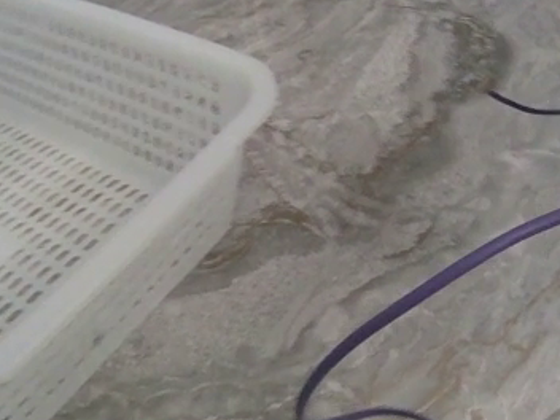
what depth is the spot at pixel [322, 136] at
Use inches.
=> The range from the camera to the spot at pixel [322, 136] is 18 in.
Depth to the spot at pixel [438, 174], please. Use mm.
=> The distance from the camera to the spot at pixel [438, 174] is 409 mm.
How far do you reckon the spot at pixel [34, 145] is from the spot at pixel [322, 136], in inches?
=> The spot at pixel [34, 145] and the spot at pixel [322, 136] are 9 in apart.
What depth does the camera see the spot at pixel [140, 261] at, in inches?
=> The spot at pixel [140, 261] lies at roughly 12 in from the camera.
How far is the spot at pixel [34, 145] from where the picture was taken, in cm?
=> The distance from the camera to the spot at pixel [34, 145] is 47 cm.
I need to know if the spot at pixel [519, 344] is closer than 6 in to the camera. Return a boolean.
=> false
